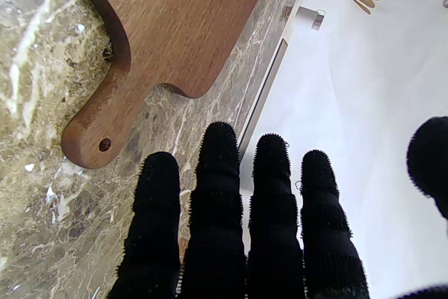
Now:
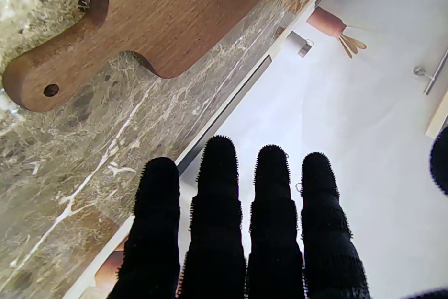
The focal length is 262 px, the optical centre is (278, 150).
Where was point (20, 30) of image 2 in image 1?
[63, 99]
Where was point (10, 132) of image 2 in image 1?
[82, 192]
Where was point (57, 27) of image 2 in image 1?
[92, 84]
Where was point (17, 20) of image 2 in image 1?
[57, 91]
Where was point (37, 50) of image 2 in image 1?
[82, 112]
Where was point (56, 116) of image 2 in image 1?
[115, 165]
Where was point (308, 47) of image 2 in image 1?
[321, 17]
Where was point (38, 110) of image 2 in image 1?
[99, 166]
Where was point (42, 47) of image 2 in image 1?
[86, 108]
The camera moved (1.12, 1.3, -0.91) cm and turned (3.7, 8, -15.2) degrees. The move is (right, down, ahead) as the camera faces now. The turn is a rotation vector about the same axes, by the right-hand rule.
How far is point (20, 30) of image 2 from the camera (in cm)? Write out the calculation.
Same point in image 1: (63, 99)
Lens distortion: too large to triangulate
Depth by eye ≈ 15.1 cm
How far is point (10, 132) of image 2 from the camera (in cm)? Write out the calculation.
Same point in image 1: (82, 192)
Lens distortion: too large to triangulate
Depth by eye ≈ 18.3 cm
